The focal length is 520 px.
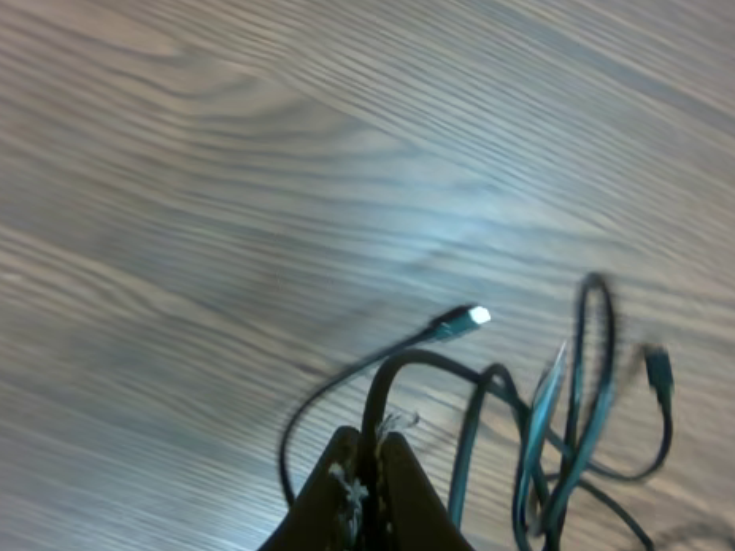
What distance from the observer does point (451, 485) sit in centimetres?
29.8

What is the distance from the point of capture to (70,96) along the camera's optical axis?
26.8 centimetres

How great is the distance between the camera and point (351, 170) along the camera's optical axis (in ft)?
0.922

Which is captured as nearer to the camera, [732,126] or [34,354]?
[34,354]

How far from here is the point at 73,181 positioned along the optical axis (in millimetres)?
271

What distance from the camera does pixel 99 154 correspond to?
10.66 inches

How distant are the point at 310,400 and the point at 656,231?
223 mm

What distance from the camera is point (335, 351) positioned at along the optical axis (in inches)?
11.32

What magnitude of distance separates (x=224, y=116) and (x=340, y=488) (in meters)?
0.244

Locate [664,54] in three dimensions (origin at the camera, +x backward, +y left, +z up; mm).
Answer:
(-290, -171, 127)

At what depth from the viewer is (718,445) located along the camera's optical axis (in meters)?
0.310

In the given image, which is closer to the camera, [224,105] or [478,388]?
[224,105]

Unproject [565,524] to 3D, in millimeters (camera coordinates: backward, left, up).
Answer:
(-306, -119, -150)

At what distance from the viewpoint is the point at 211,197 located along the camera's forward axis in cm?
27.7

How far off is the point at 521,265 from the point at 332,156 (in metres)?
0.122

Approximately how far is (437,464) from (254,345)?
0.409 feet

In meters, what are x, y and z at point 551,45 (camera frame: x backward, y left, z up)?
(-0.285, -0.103, 0.129)

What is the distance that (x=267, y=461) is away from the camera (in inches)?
11.37

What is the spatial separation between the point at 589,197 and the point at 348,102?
5.78 inches

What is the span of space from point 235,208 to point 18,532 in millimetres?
212
